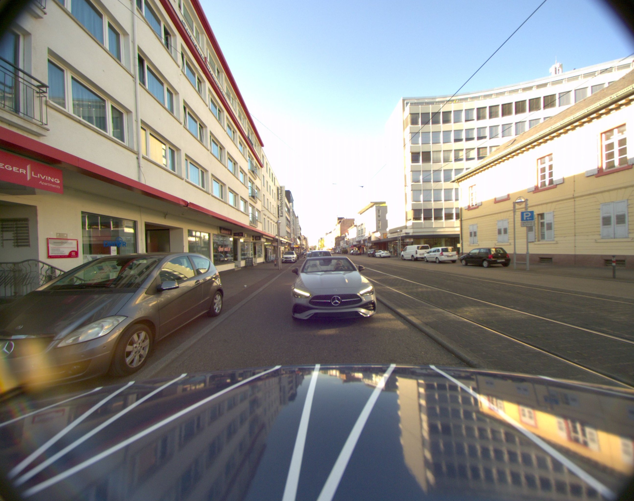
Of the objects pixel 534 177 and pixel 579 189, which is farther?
pixel 534 177

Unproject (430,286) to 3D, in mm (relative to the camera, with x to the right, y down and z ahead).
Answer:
(4587, 1350, 9076)

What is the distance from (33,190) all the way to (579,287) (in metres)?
16.1

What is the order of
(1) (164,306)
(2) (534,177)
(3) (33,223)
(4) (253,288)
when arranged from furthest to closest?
(2) (534,177), (4) (253,288), (3) (33,223), (1) (164,306)

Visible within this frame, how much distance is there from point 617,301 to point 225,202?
19671 mm

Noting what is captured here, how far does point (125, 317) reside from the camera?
2.91 metres

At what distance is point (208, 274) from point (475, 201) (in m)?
26.1

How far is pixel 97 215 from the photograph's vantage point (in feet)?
22.1

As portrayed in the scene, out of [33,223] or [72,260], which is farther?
[72,260]

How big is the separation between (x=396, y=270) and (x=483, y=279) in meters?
5.59

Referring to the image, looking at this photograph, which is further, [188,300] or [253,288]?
[253,288]

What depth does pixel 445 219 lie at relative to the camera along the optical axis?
1460 inches

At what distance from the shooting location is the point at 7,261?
5188mm

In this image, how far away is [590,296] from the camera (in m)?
7.03

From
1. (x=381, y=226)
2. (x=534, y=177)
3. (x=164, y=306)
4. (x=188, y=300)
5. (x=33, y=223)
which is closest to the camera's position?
(x=164, y=306)

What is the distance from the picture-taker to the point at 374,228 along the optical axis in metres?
59.6

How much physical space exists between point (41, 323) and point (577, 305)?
10408 mm

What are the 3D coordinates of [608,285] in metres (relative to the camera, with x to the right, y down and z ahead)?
(11.40, 1.29, 8.75)

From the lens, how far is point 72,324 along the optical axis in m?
2.61

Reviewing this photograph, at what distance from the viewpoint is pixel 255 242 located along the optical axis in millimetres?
26060

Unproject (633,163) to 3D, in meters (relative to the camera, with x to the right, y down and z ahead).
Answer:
(16.07, -4.58, 11.36)

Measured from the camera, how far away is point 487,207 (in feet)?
69.0

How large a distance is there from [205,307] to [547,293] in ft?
33.7
